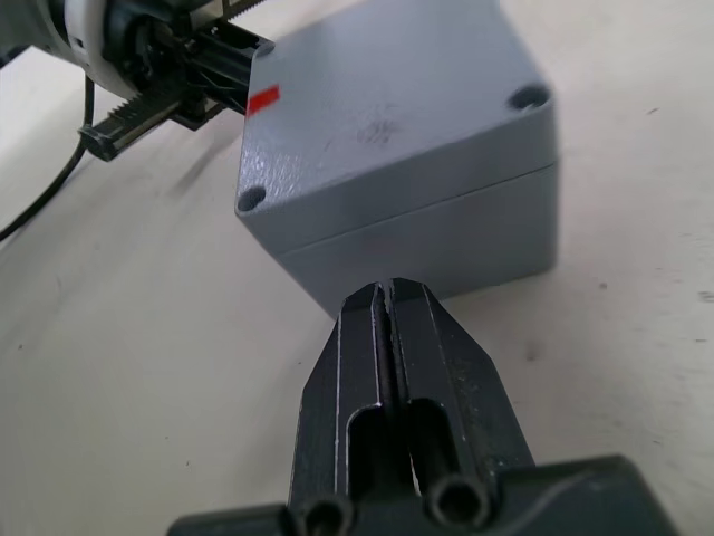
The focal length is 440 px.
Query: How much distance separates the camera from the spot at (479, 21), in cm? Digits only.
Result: 9.6
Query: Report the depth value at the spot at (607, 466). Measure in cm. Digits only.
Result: 4.9
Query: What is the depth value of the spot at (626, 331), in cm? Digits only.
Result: 10.3
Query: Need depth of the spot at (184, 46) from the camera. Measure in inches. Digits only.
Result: 6.6
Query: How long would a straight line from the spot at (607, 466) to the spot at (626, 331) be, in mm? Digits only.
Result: 65
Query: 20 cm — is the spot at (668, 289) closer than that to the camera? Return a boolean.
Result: true
